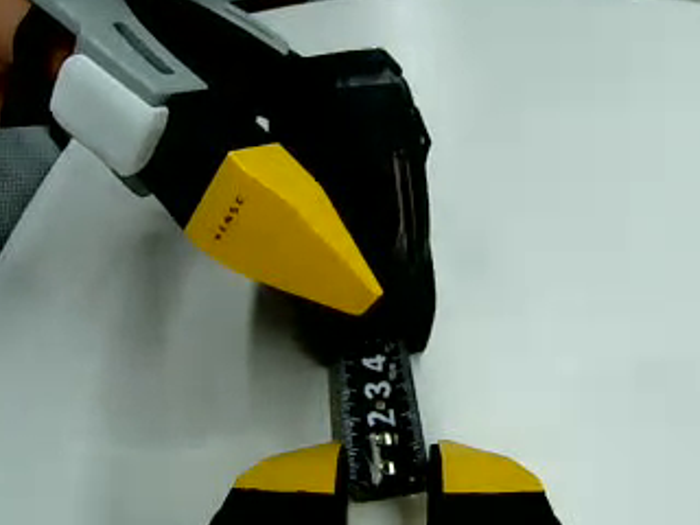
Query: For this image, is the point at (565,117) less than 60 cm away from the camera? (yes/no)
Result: yes
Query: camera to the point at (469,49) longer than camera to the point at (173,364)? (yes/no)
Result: yes
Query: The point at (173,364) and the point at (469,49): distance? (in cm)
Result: roughly 32.3 cm
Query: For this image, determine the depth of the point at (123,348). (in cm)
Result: roughly 18.0 cm
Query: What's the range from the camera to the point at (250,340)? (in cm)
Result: roughly 17.9 cm
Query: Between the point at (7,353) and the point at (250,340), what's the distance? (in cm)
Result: roughly 13.3 cm
